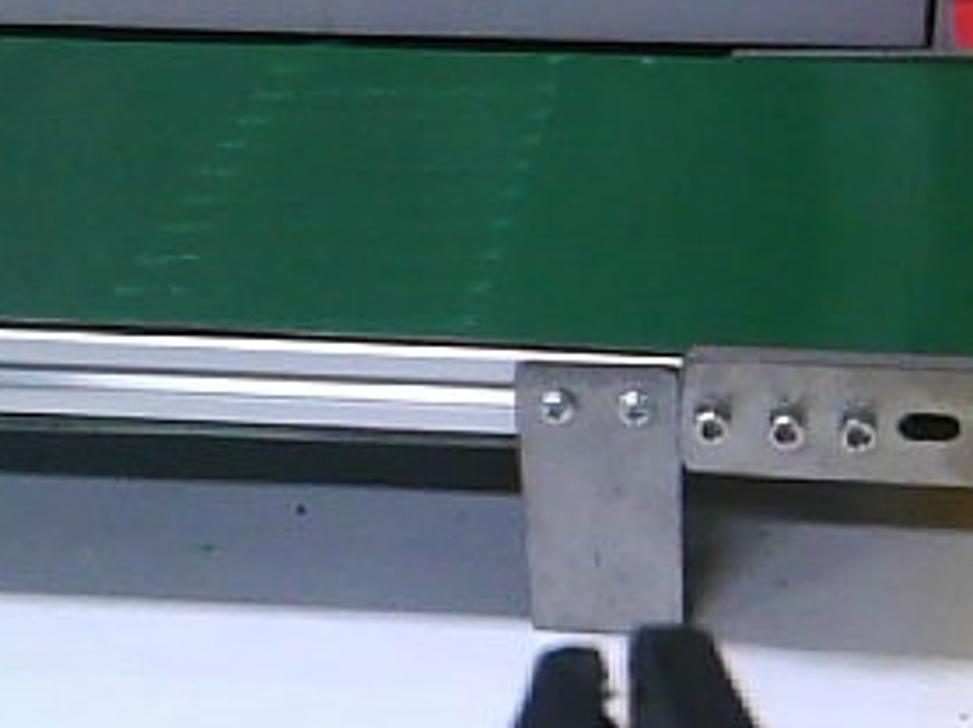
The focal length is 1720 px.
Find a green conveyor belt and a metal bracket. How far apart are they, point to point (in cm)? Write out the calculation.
Green conveyor belt: at (274, 187), depth ~ 40.6 cm
Metal bracket: at (600, 428), depth ~ 34.5 cm
Gap across the image ~ 9.3 cm
Depth gap = 40.6 - 34.5 = 6.1 cm
Total distance = sqrt(gap across the image**2 + depth gap**2) = sqrt(9.3**2 + 6.1**2) = 11.1 cm
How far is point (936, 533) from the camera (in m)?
0.40
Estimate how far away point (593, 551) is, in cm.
36.2
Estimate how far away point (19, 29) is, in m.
0.68
